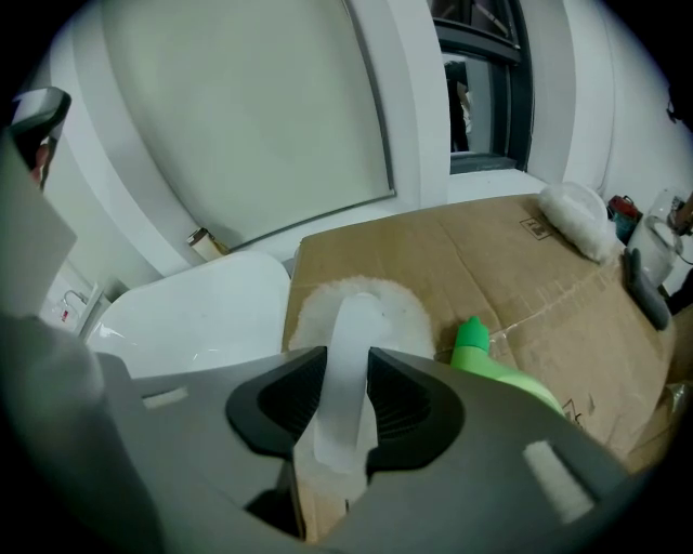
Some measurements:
Prompt: Point to the green bottle, then give the depth in cm. Write "unknown" for anything that's not in the picture.
Response: x=472, y=354, 11.3 cm

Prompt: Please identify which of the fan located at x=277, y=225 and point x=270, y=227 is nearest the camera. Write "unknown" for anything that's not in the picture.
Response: unknown

